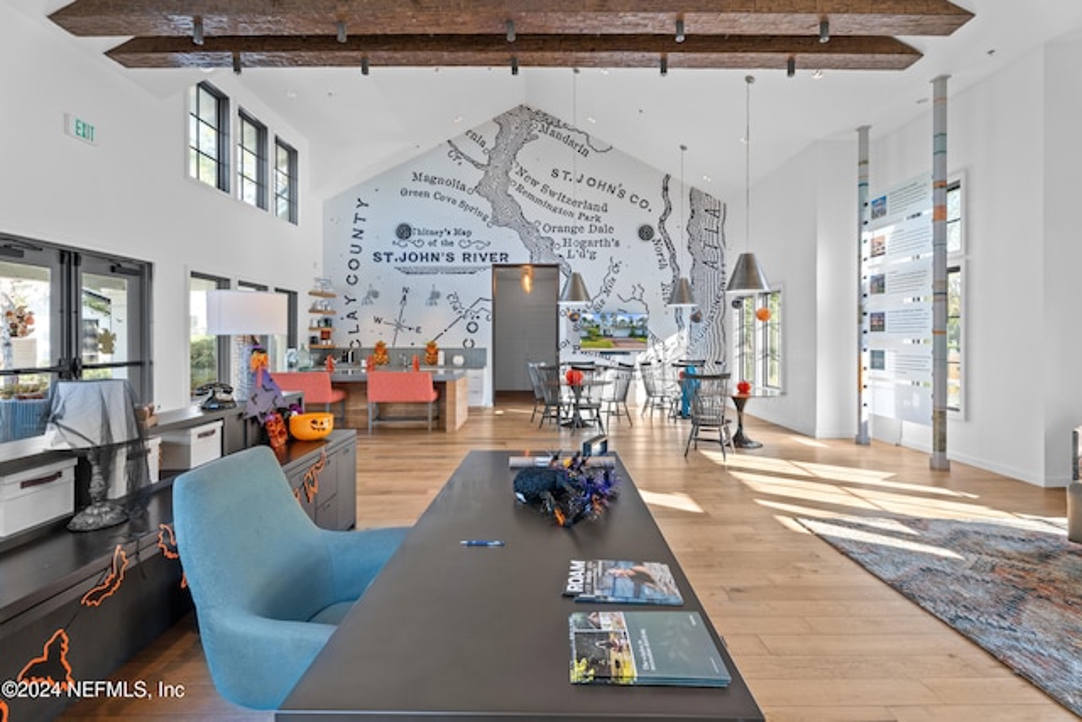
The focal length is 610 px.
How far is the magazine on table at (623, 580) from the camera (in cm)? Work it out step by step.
Opposite edges: (565, 582), (678, 587)
Actual size ≈ 24.3 cm
Size in the image = √((678 - 565)² + (587 - 582)²) = 113 px
Distance = focal length × actual size / size in the image = 610 × 24.3 / 113 = 131.2 cm
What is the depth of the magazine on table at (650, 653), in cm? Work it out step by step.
Opposite edges: (569, 646), (718, 649)
Actual size ≈ 25.3 cm
Size in the image = √((718 - 569)² + (649 - 646)²) = 149 px
Distance = focal length × actual size / size in the image = 610 × 25.3 / 149 = 103.6 cm
